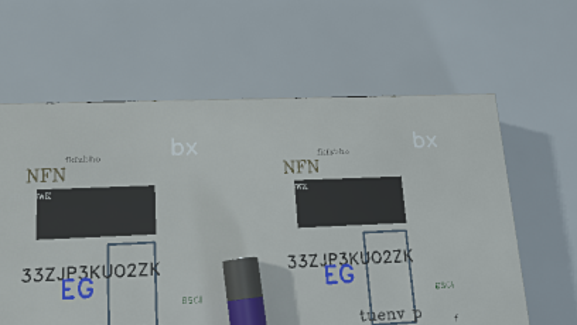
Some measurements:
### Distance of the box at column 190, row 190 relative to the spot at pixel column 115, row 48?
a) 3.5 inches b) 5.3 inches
a

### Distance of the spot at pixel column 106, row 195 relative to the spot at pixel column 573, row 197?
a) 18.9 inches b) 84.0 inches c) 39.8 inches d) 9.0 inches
d

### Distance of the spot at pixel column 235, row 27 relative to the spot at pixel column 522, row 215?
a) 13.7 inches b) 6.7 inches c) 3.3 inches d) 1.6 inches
b

